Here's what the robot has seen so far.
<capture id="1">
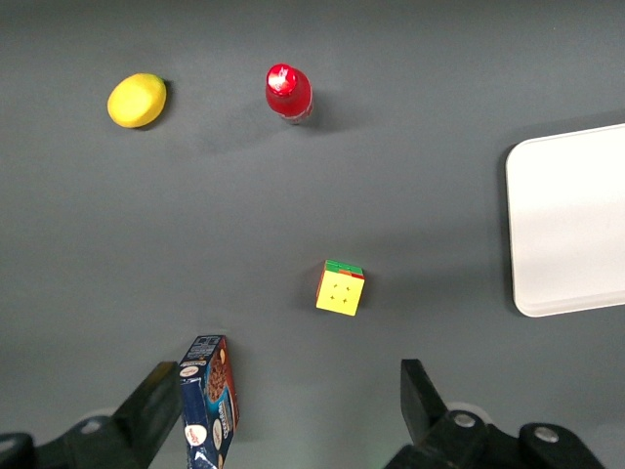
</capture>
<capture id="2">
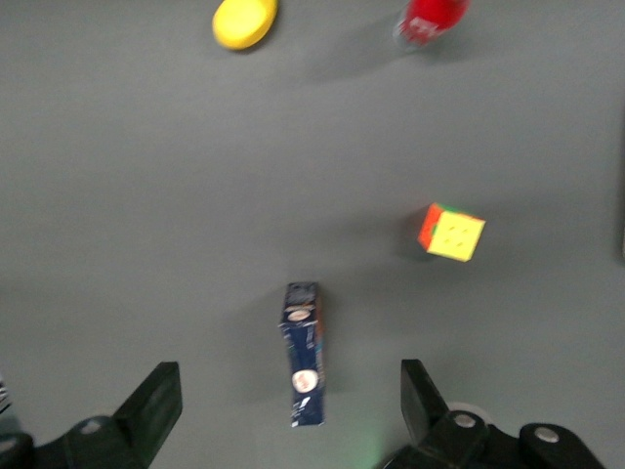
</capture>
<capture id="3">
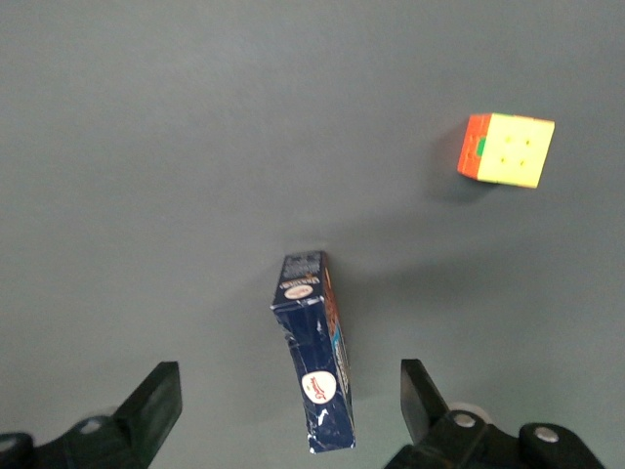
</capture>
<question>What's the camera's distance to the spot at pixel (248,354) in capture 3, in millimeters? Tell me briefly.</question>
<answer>Roughly 383 millimetres.</answer>
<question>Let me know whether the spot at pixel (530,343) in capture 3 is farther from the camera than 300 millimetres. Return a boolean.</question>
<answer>true</answer>
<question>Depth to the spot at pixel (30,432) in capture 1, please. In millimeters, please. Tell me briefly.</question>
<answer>About 626 millimetres.</answer>
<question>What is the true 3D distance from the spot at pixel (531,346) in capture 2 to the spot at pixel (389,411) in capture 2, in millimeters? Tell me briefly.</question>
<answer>Looks like 240 millimetres.</answer>
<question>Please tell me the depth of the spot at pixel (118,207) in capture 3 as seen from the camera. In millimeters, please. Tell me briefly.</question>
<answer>Estimated at 340 millimetres.</answer>
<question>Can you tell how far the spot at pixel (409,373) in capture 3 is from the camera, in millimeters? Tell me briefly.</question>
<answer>Somewhere near 134 millimetres.</answer>
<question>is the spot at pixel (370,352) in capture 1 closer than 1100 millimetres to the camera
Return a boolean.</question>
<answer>true</answer>
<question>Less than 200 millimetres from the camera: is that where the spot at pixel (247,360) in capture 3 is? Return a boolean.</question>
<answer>false</answer>
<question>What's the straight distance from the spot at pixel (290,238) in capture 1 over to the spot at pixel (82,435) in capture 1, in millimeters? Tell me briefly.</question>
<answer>Roughly 462 millimetres.</answer>
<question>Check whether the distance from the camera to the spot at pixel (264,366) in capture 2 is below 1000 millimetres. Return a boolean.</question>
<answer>true</answer>
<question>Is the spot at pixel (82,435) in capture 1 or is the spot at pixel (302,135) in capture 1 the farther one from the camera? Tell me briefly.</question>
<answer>The spot at pixel (302,135) in capture 1, I'd say.</answer>
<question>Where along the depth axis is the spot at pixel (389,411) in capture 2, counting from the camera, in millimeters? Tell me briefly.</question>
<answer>About 605 millimetres from the camera.</answer>
